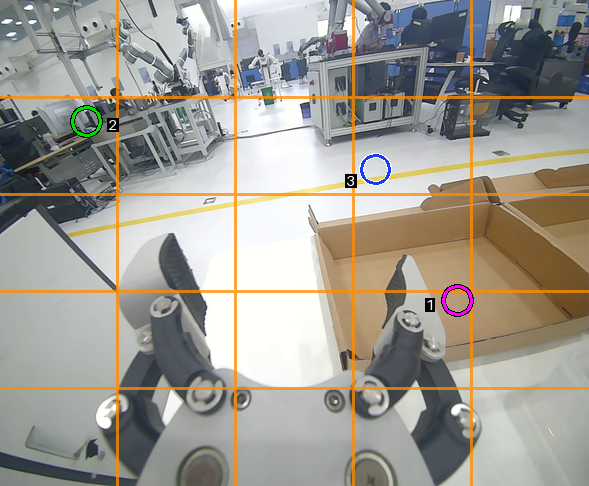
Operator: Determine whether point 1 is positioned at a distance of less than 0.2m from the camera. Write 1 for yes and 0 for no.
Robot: 0
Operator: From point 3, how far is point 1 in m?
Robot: Around 2.12m.
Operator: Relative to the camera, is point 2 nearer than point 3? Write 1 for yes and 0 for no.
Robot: 0
